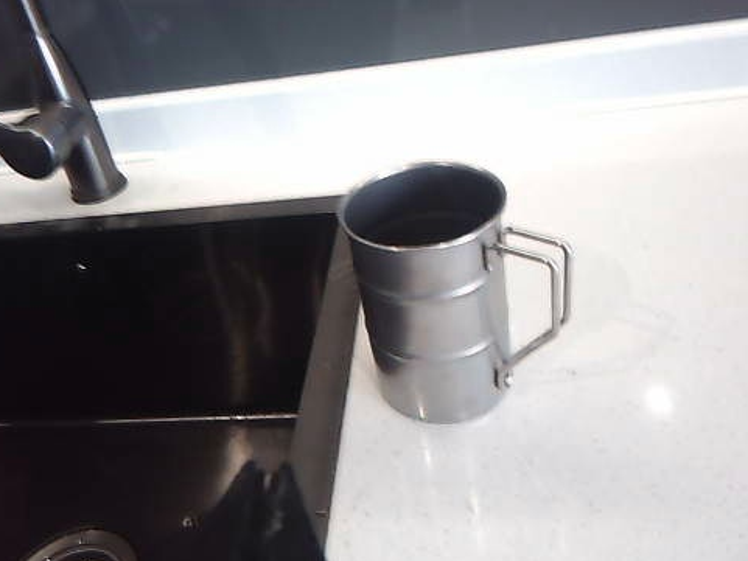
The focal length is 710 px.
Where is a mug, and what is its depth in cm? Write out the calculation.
Location: (447, 345)
Edges: (437, 163), (496, 401)
Size in pixels = √((496 − 437)² + (401 − 163)²) = 245 px
Physical size ≈ 11.8 cm
Distance = focal length × physical size / size in pixels = 710 × 11.8 / 245 = 34.2 cm
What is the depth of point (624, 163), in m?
0.51
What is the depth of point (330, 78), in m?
0.61
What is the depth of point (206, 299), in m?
0.57
